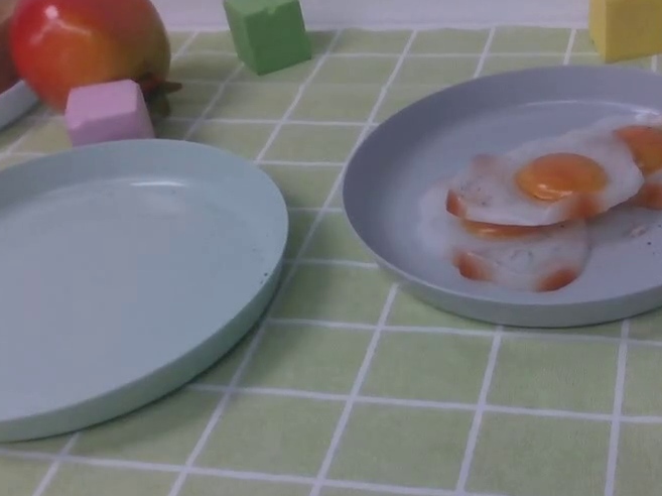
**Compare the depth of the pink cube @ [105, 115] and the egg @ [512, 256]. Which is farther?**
The pink cube.

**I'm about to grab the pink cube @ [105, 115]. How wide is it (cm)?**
~3.9 cm.

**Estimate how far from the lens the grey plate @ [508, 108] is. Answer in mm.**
~465 mm.

